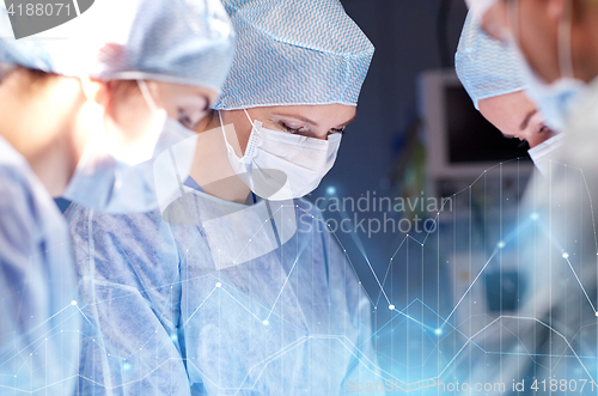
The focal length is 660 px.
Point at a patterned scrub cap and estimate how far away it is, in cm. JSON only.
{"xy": [487, 64], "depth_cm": 125.7}
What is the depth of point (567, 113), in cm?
116.5
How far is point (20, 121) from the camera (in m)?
1.153
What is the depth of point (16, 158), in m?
1.154
